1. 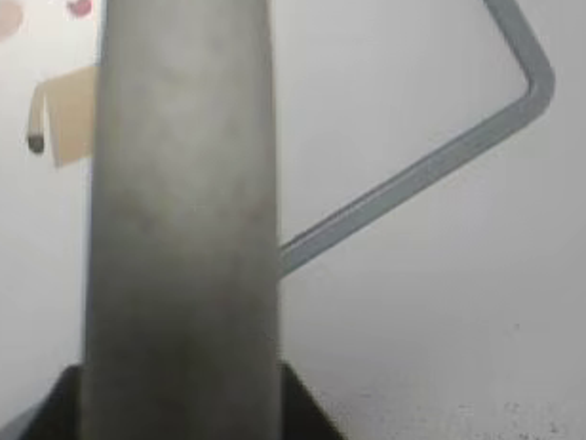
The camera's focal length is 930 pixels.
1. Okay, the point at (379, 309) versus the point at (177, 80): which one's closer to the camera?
the point at (177, 80)
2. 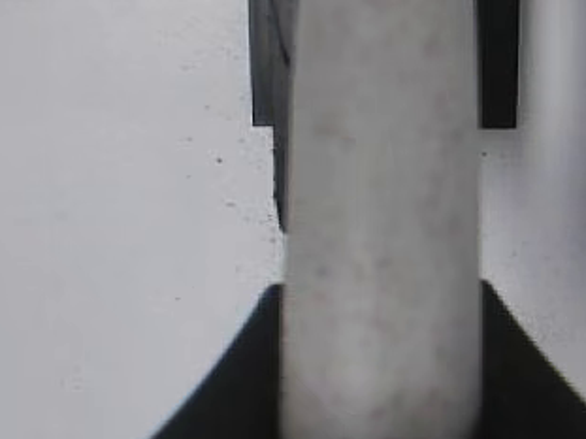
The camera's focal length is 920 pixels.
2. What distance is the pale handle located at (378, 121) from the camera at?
7.9cm
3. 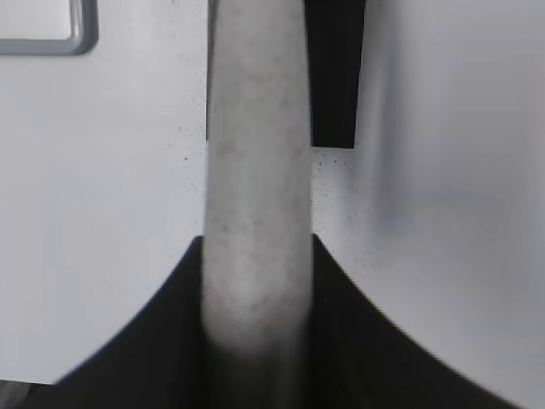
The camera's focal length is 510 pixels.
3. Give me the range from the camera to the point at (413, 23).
25.0cm
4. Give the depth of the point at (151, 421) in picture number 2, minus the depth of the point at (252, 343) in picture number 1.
23.7cm
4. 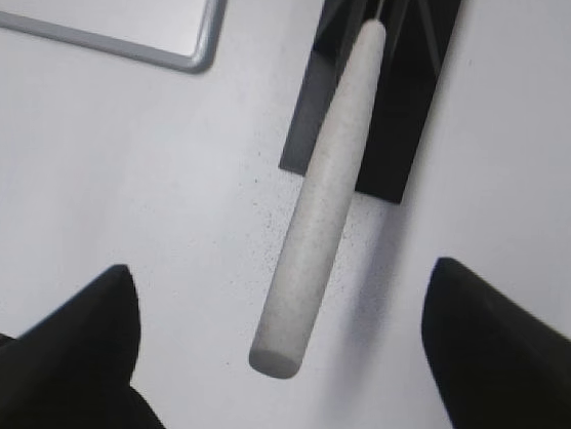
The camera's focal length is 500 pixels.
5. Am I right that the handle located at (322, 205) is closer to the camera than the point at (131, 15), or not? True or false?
true
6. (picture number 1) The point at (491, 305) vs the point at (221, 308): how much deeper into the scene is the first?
22.4cm
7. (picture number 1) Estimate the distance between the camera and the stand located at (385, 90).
28.5cm
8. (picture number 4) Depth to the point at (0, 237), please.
34.5cm
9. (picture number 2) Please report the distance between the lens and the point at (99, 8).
28.0cm
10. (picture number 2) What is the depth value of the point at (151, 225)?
29.6cm
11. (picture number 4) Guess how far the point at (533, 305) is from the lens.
30.3cm
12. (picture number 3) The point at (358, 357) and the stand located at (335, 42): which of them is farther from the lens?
the stand located at (335, 42)
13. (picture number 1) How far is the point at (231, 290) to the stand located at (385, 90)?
21.6cm
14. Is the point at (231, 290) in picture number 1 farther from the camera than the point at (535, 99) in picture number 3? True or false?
false
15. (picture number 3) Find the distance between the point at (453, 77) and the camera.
25.6cm
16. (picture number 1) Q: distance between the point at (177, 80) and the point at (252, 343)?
2.3cm
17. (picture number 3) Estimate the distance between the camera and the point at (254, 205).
7.8cm
